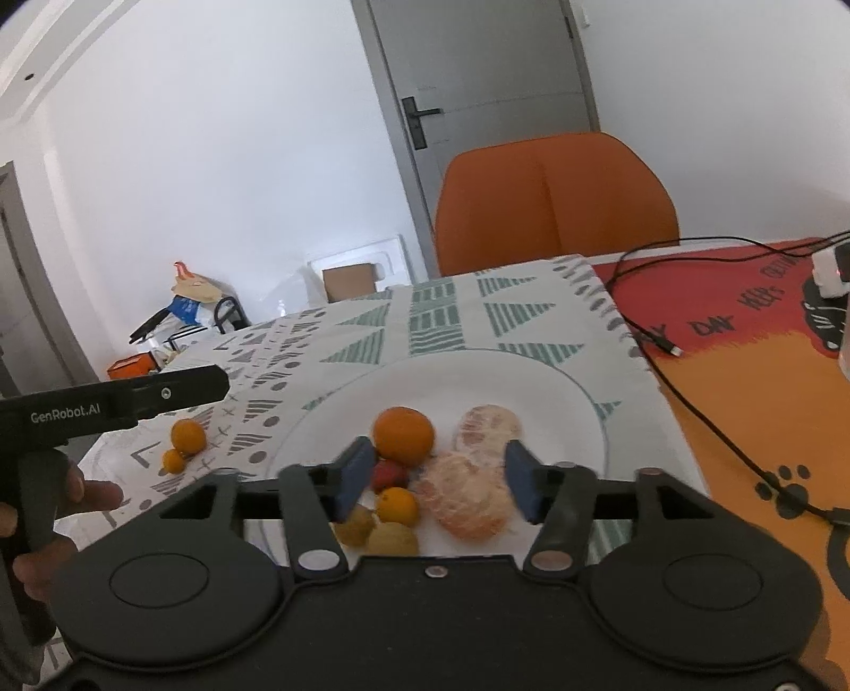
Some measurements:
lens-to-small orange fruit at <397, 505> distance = 20.9 cm
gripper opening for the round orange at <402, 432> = 4.1 cm
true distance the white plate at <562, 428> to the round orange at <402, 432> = 9.9 cm
